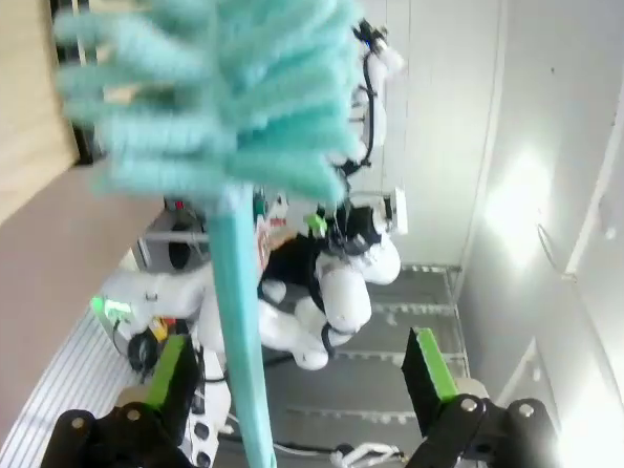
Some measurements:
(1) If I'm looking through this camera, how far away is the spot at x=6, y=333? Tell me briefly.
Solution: The spot at x=6, y=333 sits 515 millimetres from the camera.
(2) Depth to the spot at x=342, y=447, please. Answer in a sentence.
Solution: From the viewpoint of this photo, the spot at x=342, y=447 is 1620 millimetres away.
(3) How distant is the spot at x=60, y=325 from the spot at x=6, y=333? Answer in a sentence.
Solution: The estimated distance from the spot at x=60, y=325 to the spot at x=6, y=333 is 154 millimetres.
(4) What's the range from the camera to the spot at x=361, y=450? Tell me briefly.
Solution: The spot at x=361, y=450 is at a depth of 1596 millimetres.
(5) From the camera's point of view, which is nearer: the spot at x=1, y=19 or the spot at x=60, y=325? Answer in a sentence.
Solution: In the comparison between the spot at x=1, y=19 and the spot at x=60, y=325, the closer to the camera is the spot at x=1, y=19.
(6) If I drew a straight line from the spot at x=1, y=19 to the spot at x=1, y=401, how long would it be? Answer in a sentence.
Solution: In the real scene, the spot at x=1, y=19 and the spot at x=1, y=401 are separated by 636 millimetres, point to point.
